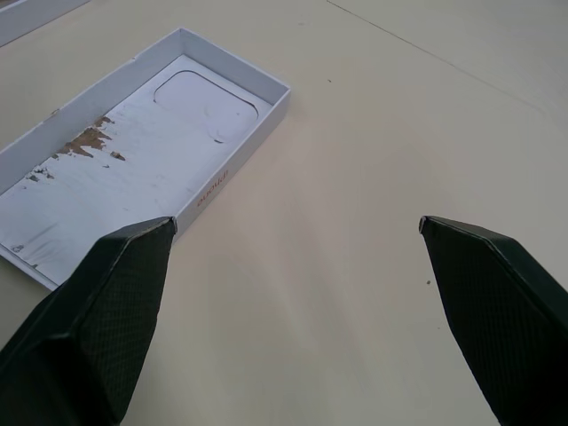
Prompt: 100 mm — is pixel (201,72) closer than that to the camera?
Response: no

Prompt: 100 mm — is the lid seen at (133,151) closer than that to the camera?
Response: no

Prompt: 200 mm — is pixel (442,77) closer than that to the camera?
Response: no

